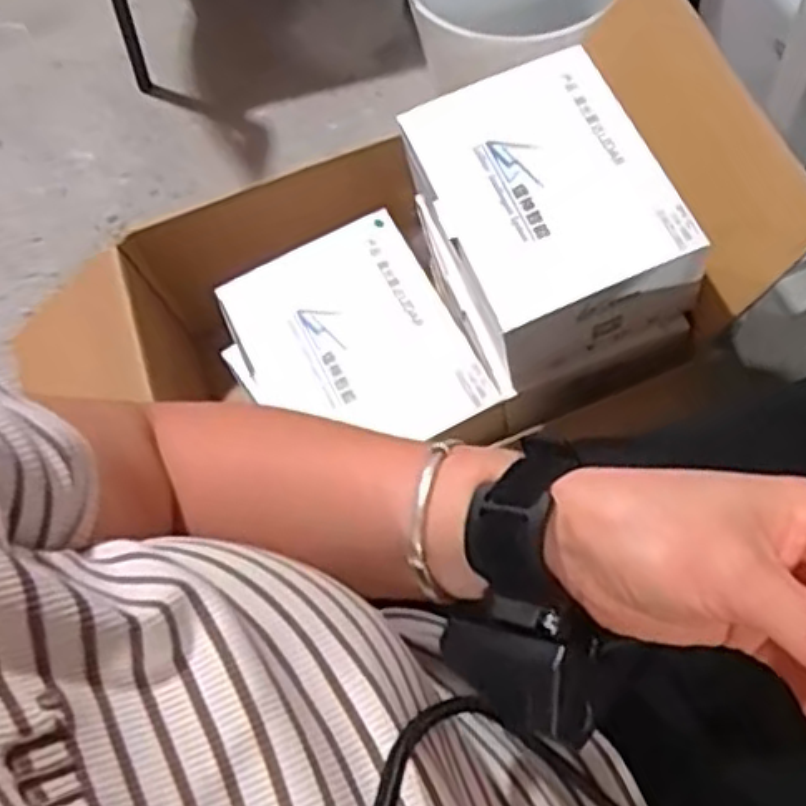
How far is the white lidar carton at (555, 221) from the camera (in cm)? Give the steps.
Edges: (491, 78), (620, 363)
Physical size ~ 31.3 cm
Size in the image = sqrt((620 - 491)**2 + (363 - 78)**2) = 313 px
Focal length ~ 920 px
Depth = focal length * physical size / size in the image = 920 * 31.3 / 313 = 92.0 cm
